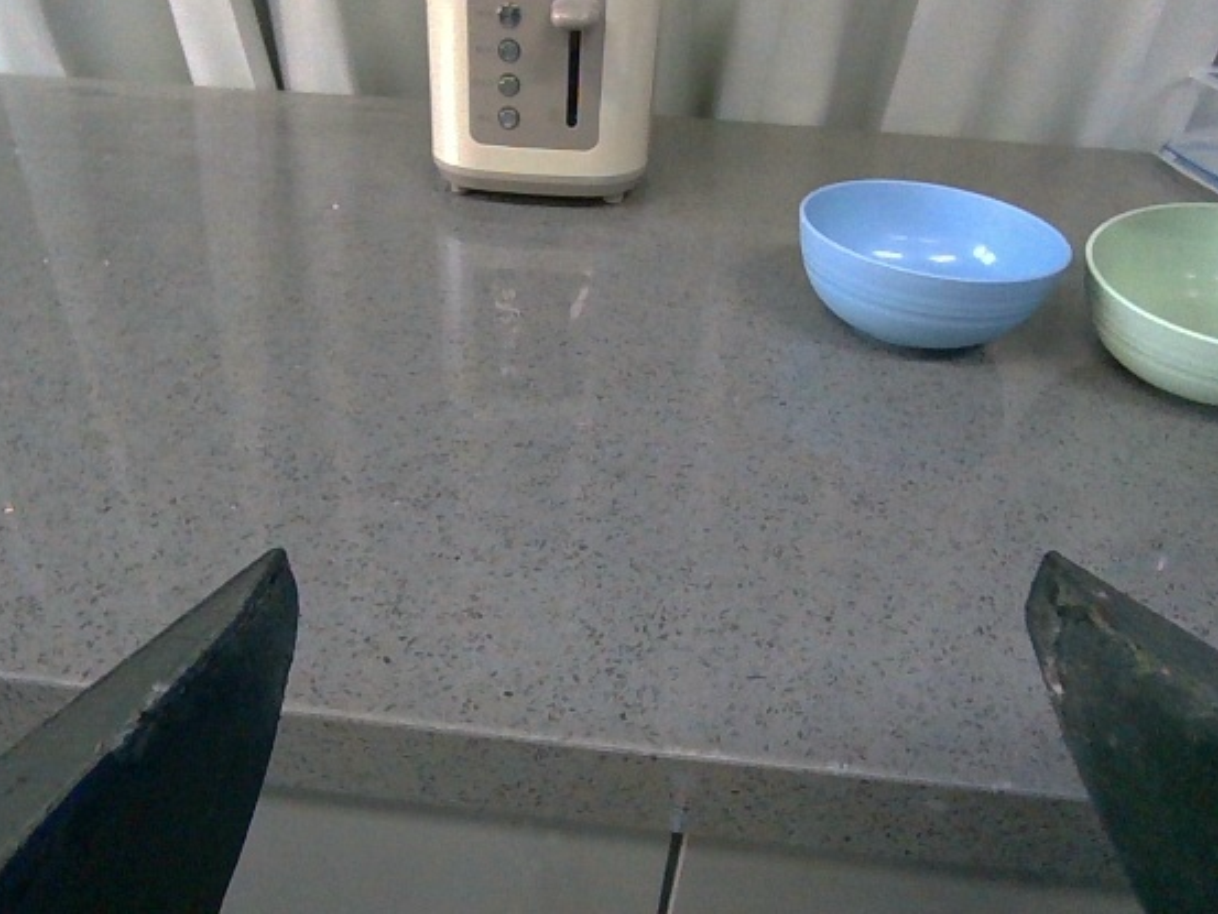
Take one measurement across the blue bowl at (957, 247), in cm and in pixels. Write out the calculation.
Real size: about 11.7 cm
Edge pixels: (801, 250), (1055, 282)
Apparent size = sqrt((1055 - 801)^2 + (282 - 250)^2) = 256 px
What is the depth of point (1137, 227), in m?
0.476
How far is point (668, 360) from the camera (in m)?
0.436
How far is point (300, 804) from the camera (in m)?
0.274
